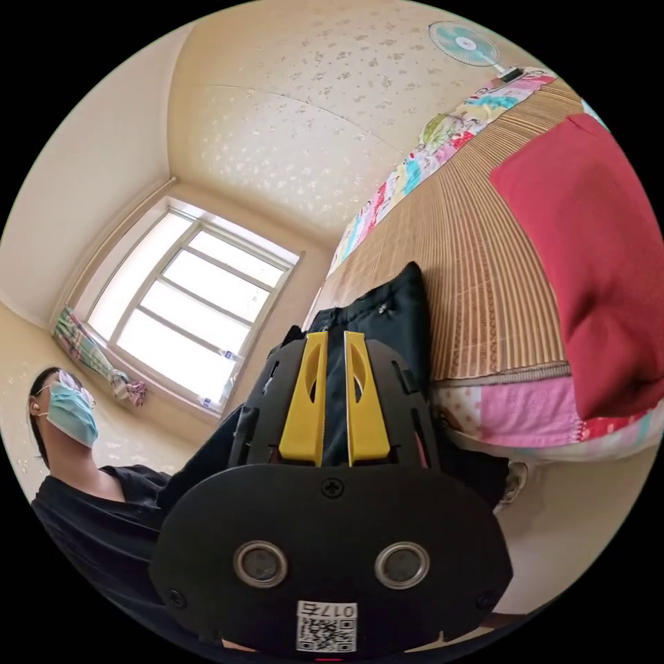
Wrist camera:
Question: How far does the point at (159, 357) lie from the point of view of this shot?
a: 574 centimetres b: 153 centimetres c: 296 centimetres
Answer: b

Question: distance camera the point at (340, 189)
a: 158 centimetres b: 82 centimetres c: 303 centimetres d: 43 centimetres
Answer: a

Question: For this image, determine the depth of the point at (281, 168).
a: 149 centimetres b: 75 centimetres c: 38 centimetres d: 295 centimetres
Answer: a

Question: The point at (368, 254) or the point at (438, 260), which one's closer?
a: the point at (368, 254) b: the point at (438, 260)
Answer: b

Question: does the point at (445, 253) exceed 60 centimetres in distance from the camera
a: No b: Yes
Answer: a

